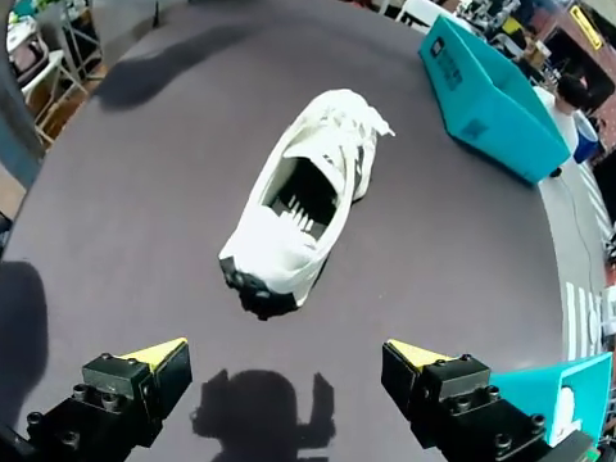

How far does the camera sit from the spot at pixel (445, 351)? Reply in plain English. 27.4 cm from the camera.
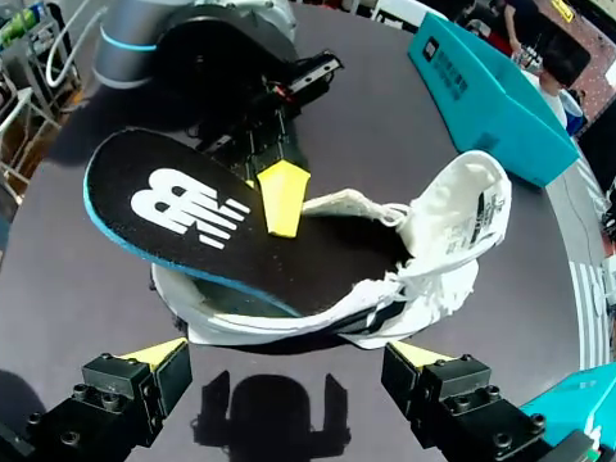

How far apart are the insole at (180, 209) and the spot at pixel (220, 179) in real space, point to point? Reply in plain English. roughly 3.2 cm
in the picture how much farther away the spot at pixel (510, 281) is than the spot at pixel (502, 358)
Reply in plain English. That's about 5.3 cm.
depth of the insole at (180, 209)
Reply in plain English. Roughly 9.9 cm from the viewpoint.
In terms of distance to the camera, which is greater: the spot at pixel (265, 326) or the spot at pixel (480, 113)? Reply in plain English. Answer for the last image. The spot at pixel (480, 113), by depth.
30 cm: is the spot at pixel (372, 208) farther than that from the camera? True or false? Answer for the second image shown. false
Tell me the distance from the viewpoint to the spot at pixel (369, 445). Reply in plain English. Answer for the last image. I'd estimate 18.9 cm.
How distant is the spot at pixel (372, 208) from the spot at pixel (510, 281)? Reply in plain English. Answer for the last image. Around 30.3 cm, point to point.
